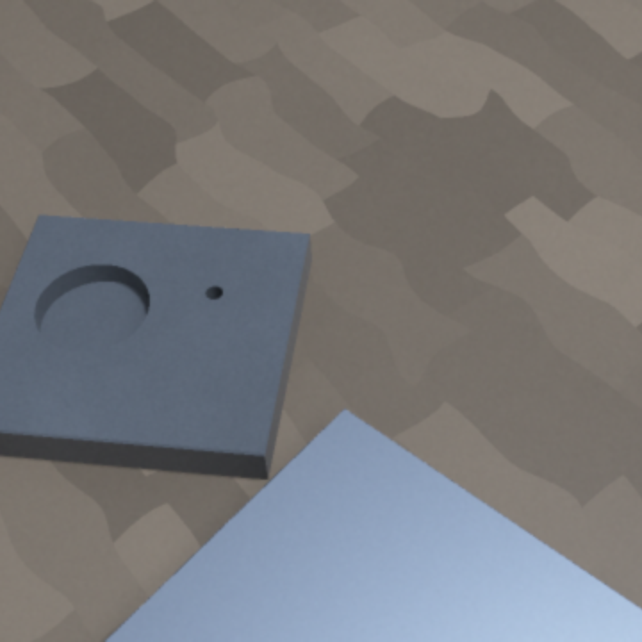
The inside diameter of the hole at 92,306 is 3 cm.
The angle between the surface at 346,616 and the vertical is 90 degrees.
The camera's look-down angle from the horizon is 50 degrees.
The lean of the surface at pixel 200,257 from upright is 90 degrees.
